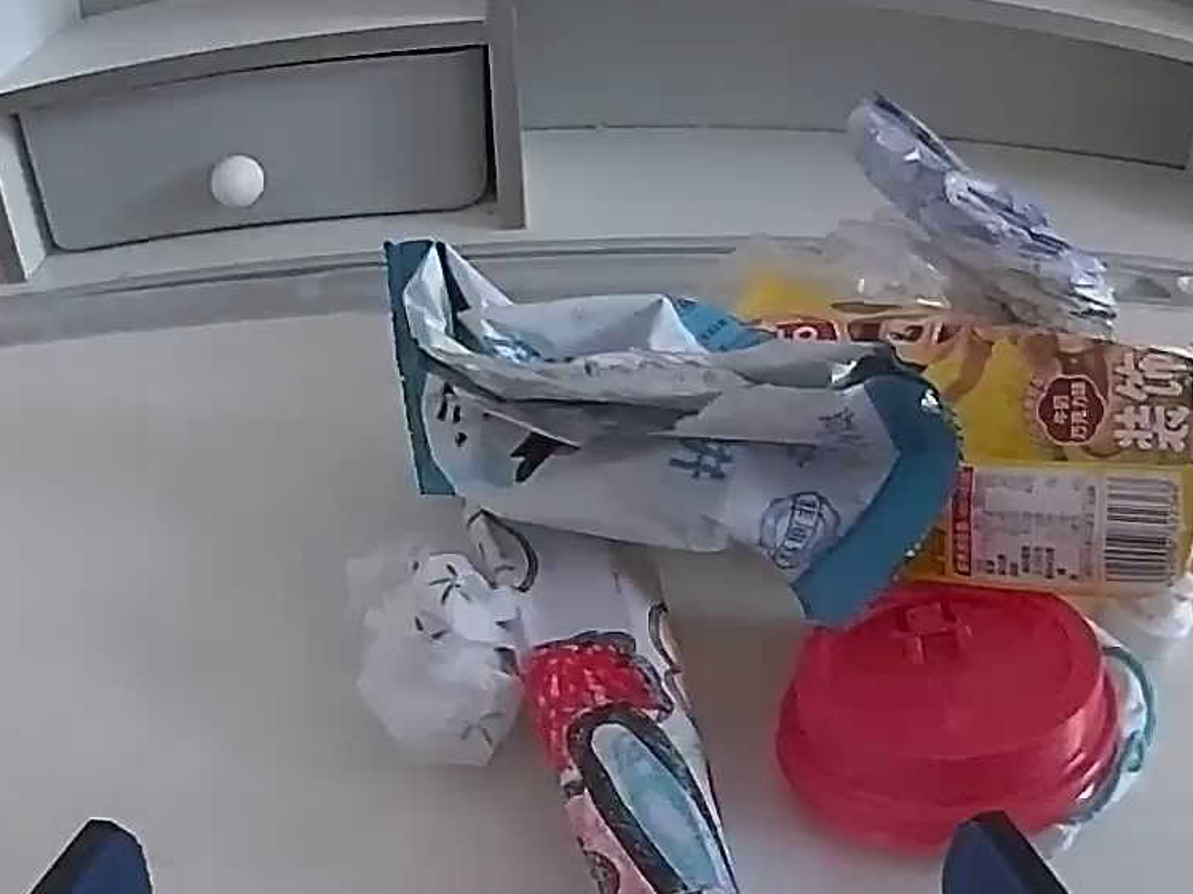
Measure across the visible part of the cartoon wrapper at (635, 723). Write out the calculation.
True size ≈ 3.3 cm
Opposite edges: (545, 753), (689, 706)
Apparent size = √((689 - 545)² + (753 - 706)²) = 151 px
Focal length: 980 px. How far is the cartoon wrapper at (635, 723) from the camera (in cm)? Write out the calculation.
Distance from the camera = focal length · true size / apparent size = 980 · 3.3 / 151 = 21.4 cm
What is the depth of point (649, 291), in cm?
39.5
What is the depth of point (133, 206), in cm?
43.6
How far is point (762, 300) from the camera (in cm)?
27.4
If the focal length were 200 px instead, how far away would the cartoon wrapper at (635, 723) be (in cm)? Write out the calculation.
Distance from the camera = focal length · true size / apparent size = 200 · 3.3 / 151 = 4.4 cm
